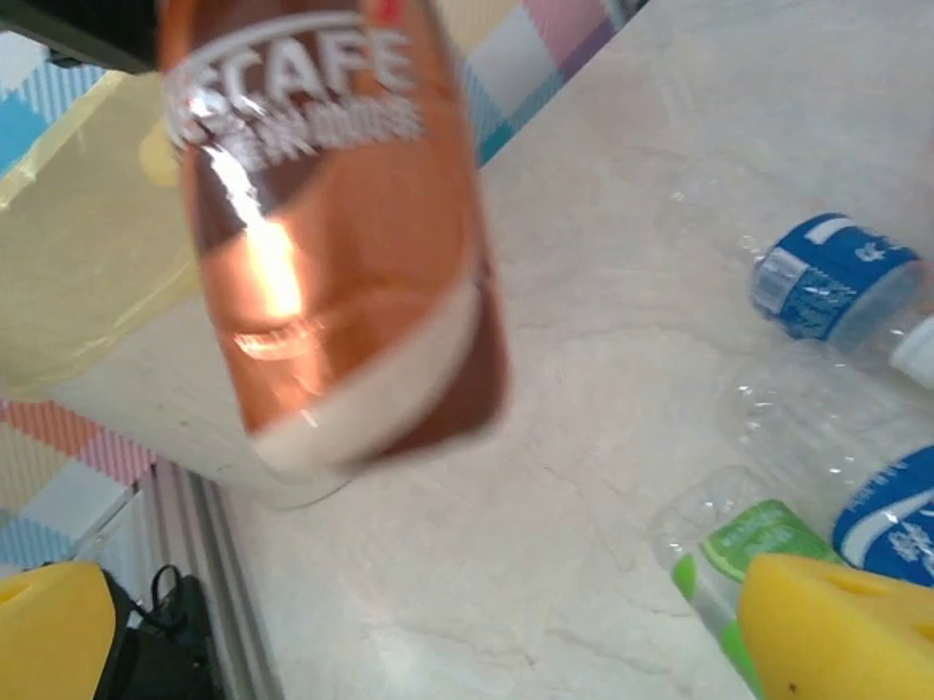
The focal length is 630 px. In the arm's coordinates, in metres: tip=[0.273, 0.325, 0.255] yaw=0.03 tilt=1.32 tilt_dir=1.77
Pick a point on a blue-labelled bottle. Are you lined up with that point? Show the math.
Blue-labelled bottle: pixel (830, 281)
Spot straight below the gripper: below the image
Gap right in the image ≈ 0.111 m
Gap up in the image ≈ 0.189 m
Image right, in the arm's axes = (cos(yaw), sin(yaw)) = (cos(0.03), sin(0.03)) = (1.000, 0.030)
Image up, in the arm's axes = (-sin(yaw), cos(yaw)) = (-0.030, 1.000)
Move = gap right × image right + gap up × image up = 0.111 × (1.000, 0.030) + 0.189 × (-0.030, 1.000) = (0.105, 0.192) m
Target = tip + move = (0.273, 0.325) + (0.105, 0.192) = (0.378, 0.517) m
Length of the move = √(0.105² + 0.192²) = 0.219 m
Lined up (within 0.02 m)? 0.219 ≥ 0.02, so no
